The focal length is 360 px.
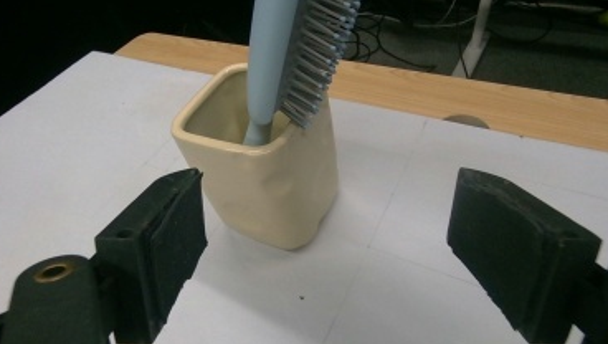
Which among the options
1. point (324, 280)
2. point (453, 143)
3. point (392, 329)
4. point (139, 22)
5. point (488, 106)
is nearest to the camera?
point (392, 329)

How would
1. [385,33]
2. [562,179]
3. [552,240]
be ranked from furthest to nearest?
[385,33], [562,179], [552,240]

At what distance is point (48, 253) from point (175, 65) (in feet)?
1.058

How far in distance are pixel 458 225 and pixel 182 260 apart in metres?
0.071

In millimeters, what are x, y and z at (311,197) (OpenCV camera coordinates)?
(5, 17, 237)

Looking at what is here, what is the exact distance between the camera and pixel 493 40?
1577 millimetres

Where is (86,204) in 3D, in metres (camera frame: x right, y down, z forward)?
(-0.208, 0.031, 0.338)

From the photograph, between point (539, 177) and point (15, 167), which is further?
point (15, 167)

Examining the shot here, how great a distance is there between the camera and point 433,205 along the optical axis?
0.278 meters

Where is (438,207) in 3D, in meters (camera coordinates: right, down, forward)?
(0.103, 0.027, 0.276)

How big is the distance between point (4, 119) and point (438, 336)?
0.567 meters

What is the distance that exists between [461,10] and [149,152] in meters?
1.727

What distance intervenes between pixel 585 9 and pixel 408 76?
5.451ft

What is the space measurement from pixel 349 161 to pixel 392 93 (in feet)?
0.423

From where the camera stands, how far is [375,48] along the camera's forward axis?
164.0 centimetres

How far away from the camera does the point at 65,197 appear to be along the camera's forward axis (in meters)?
0.349

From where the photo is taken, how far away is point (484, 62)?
4.876 feet

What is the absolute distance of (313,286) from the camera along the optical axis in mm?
249

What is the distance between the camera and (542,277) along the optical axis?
0.226 feet

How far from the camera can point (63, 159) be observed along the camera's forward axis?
15.35 inches

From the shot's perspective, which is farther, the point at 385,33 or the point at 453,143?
the point at 385,33

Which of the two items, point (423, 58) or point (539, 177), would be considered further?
point (423, 58)

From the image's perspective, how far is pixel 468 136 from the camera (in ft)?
1.054
